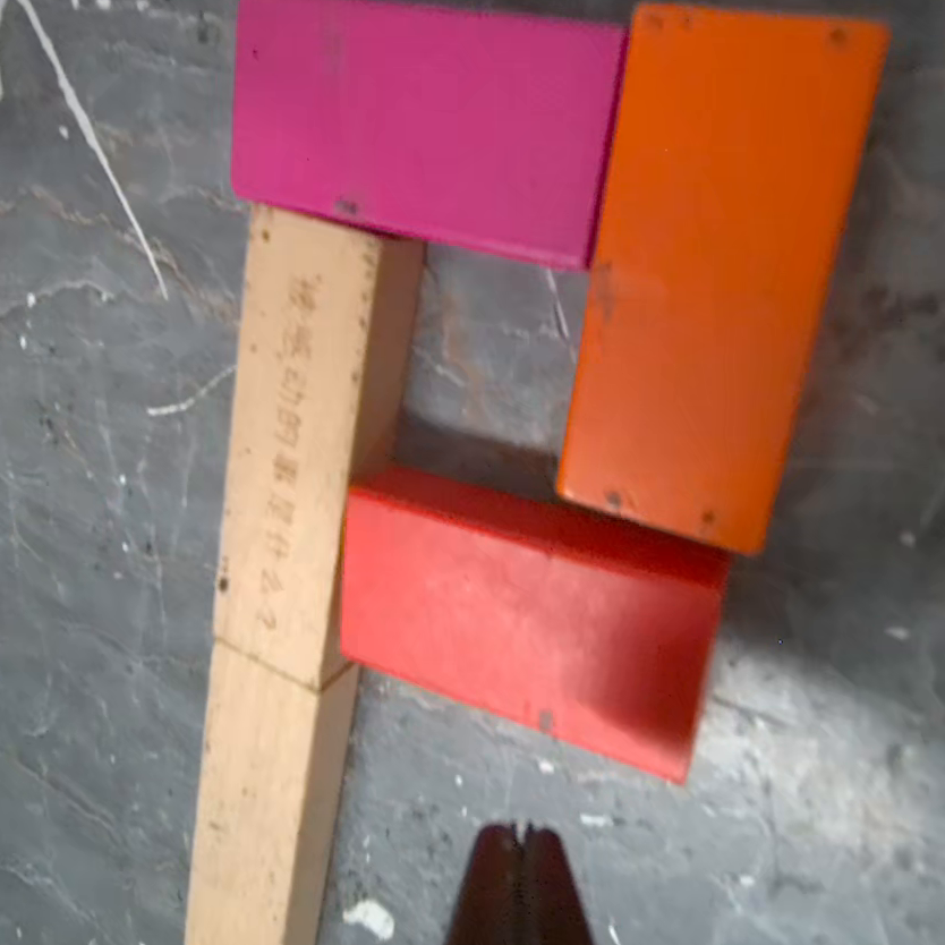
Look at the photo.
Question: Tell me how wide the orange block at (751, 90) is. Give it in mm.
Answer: ~29 millimetres.

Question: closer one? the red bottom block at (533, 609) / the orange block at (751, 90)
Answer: The orange block.

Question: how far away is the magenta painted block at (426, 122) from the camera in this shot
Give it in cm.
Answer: ~10.4 centimetres.

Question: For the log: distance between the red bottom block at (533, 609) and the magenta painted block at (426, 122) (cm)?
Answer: ~6.6 centimetres.

